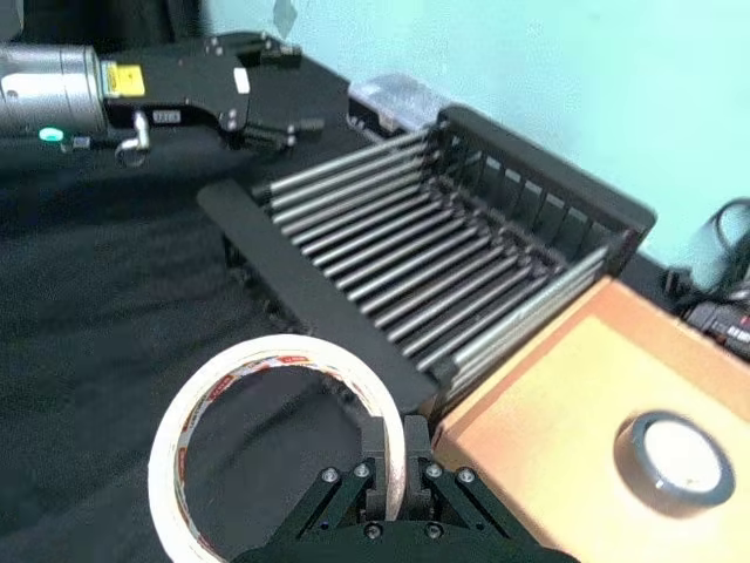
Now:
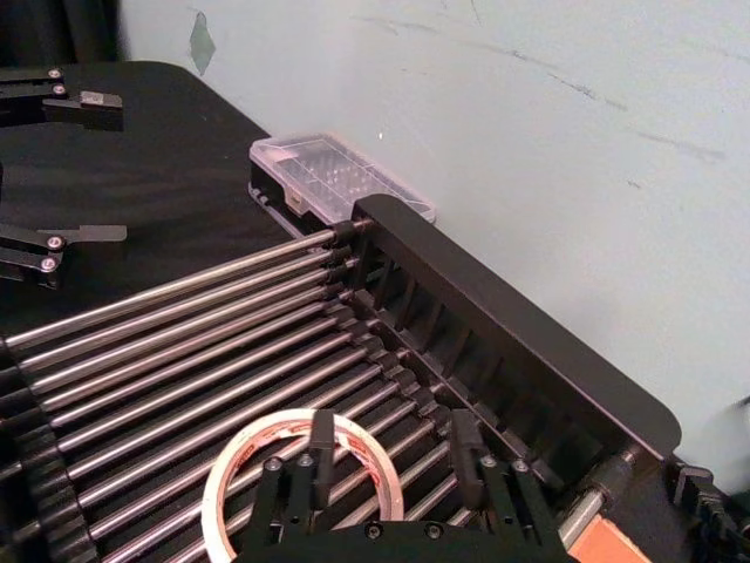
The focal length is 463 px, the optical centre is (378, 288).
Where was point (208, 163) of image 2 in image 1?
[310, 104]
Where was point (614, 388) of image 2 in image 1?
[615, 200]
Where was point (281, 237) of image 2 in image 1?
hidden
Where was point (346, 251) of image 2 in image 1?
[434, 145]
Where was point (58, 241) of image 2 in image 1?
[293, 128]
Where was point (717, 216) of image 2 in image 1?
[685, 91]
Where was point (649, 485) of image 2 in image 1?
[649, 284]
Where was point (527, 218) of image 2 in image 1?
[559, 115]
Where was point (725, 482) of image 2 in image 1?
[701, 279]
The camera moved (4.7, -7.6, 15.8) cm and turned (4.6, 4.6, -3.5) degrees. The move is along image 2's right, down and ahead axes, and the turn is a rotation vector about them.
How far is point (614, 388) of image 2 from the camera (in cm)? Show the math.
Same point in image 1: (615, 200)
Lens distortion: small
Without the rotation = (615, 200) rotated by (-4.6, -4.6, 3.5) degrees = (571, 253)
Disparity in y = 253 − 388 = -135 px
Pixels from centre = 253 − 288 = -35 px
Depth = (focal length × move down − pixels from centre × move ahead) ÷ disparity = (463 × (-7.6) − (-35) × 15.8) ÷ (-135) = (-3518.8 − (-553)) ÷ (-135) = -2965.8 ÷ (-135) = 22.0 cm
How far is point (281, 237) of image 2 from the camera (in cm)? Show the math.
Same point in image 1: hidden, so can't triangulate
Depth by eye ≈ 39.8 cm
